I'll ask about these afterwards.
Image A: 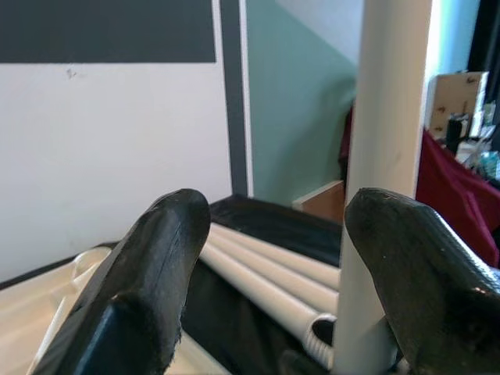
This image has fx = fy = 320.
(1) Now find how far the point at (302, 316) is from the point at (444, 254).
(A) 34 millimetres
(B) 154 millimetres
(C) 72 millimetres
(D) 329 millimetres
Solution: D
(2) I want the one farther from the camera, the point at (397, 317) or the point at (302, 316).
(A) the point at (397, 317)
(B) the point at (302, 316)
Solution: B
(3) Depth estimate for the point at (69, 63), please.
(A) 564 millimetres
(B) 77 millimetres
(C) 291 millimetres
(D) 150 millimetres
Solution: A
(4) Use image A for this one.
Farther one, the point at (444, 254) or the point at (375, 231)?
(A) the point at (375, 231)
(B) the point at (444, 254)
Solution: A
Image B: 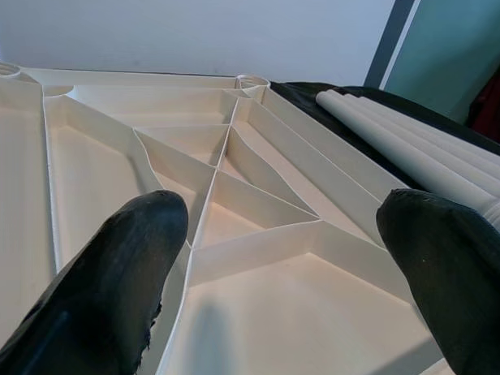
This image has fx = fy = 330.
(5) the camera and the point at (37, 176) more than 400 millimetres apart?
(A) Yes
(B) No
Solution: B
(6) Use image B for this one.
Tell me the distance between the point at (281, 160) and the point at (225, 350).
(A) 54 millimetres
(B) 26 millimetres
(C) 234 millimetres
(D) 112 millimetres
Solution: C
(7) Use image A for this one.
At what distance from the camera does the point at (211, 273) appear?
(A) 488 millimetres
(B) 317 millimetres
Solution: A
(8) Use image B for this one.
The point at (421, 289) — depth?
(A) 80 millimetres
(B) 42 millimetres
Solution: A
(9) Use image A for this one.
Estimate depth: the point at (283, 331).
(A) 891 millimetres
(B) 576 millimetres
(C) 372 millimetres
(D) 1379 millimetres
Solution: C
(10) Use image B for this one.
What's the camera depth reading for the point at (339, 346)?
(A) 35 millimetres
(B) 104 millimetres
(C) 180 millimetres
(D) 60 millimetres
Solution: C
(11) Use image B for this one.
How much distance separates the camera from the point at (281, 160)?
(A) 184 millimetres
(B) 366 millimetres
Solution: B
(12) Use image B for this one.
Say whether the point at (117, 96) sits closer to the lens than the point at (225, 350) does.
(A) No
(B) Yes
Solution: A
